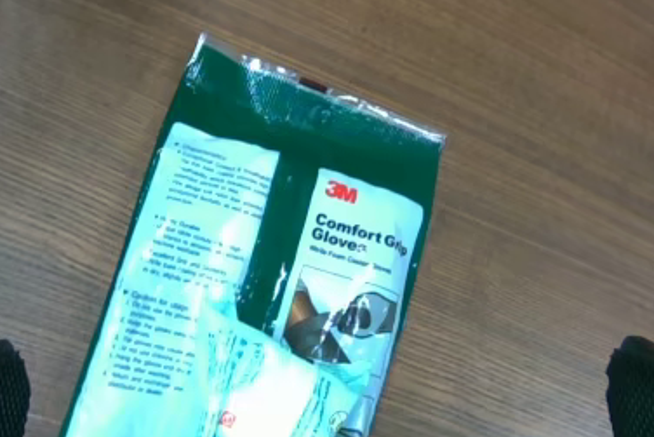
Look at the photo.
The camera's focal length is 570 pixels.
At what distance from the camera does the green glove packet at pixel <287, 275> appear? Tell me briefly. Somewhere near 253 mm.
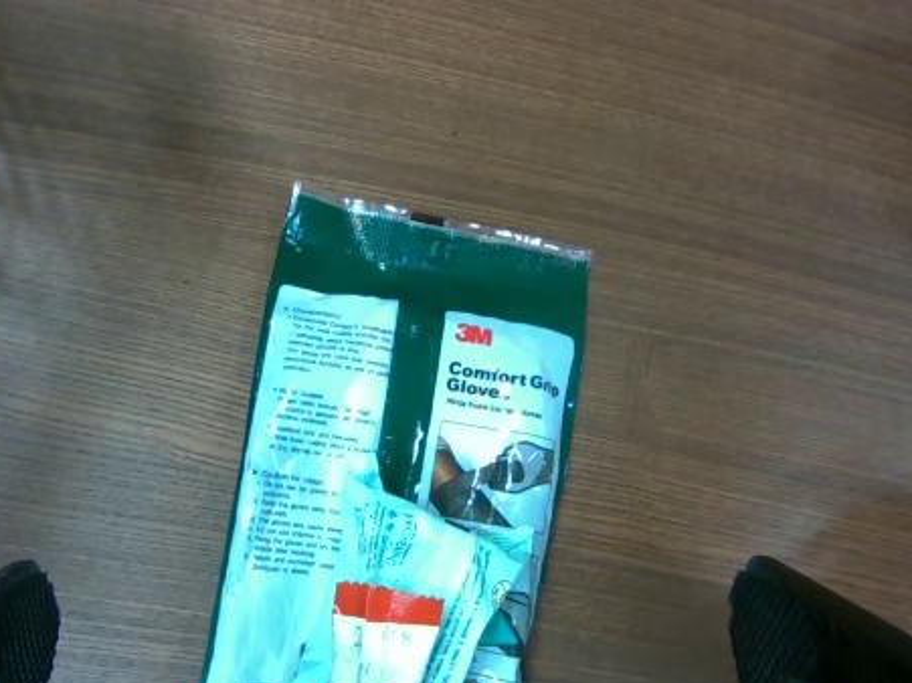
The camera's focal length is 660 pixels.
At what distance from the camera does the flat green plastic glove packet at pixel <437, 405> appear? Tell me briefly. Somewhere near 269 mm.
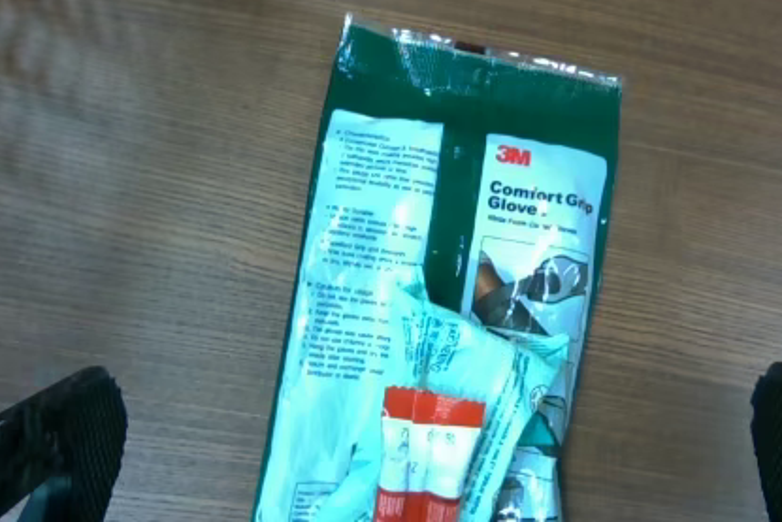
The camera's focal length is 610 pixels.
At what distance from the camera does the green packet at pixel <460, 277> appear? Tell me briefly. Somewhere near 265 mm.
